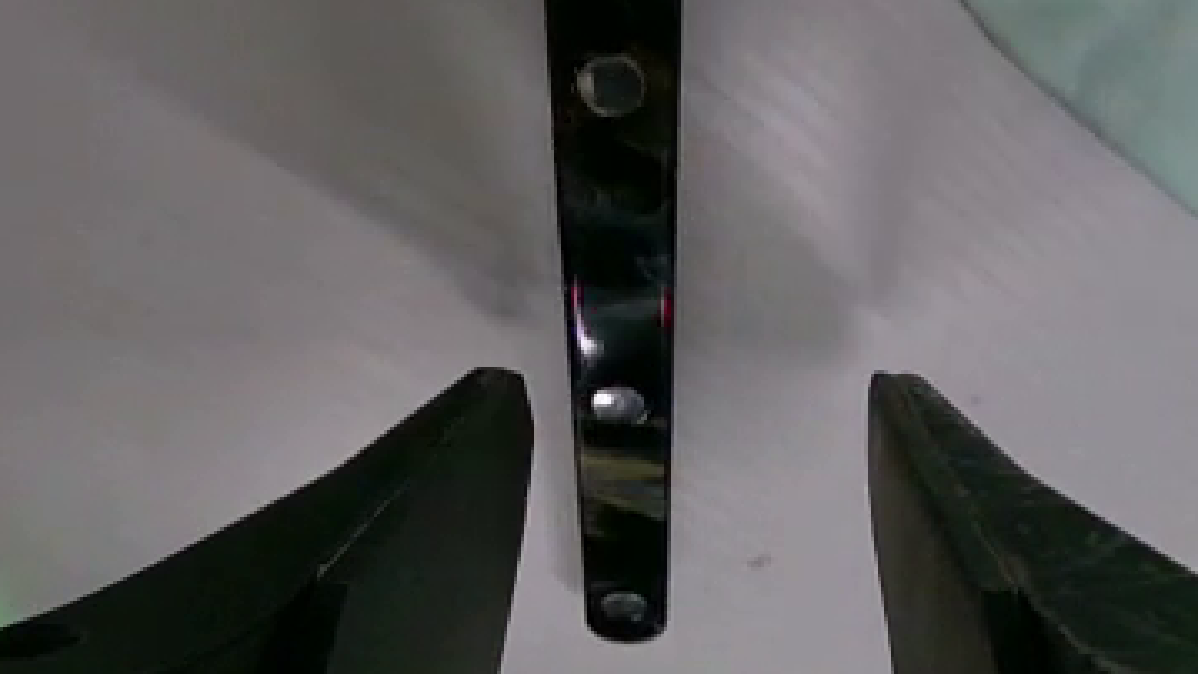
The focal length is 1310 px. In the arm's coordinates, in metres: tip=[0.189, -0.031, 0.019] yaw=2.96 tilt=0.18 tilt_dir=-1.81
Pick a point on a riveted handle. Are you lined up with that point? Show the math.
Riveted handle: pixel (615, 268)
Spot straight below the gripper: (689, 383)
Gap right in the image ≈ -0.007 m
Gap up in the image ≈ 0.019 m
Image right, in the arm's axes = (cos(yaw), sin(yaw)) = (cos(2.96), sin(2.96)) = (-0.984, 0.181)
Image up, in the arm's axes = (-sin(yaw), cos(yaw)) = (-0.181, -0.984)
Move = gap right × image right + gap up × image up = -0.007 × (-0.984, 0.181) + 0.019 × (-0.181, -0.984) = (0.003, -0.020) m
New position = tip + move = (0.189, -0.031) + (0.003, -0.020) = (0.192, -0.051) m
Distance to move = √(0.003² + (-0.020)²) = 0.02022 m
Lined up (within 0.02 m)? 0.02022 ≥ 0.02, so no
